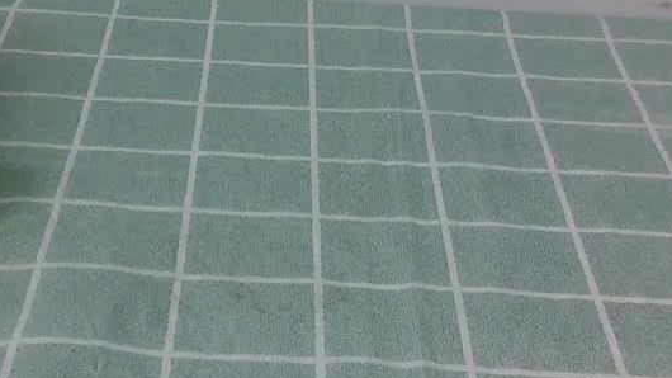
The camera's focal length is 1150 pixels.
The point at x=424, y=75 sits 52.5 cm from the camera.
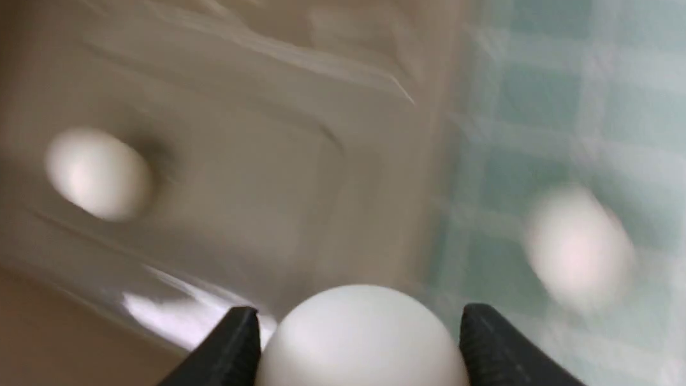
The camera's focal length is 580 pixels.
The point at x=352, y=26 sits 28.5 cm from the camera.
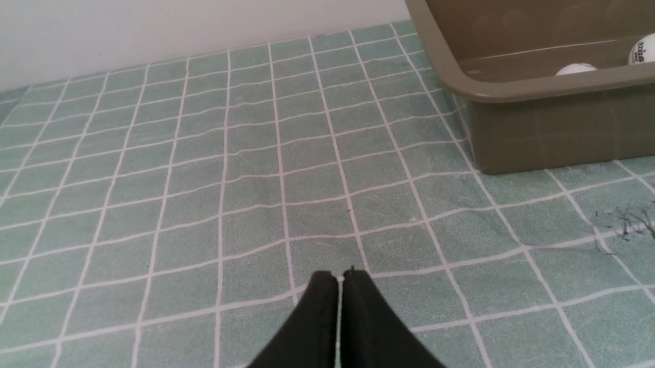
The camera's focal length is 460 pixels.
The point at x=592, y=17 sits 43.2 cm from the camera.
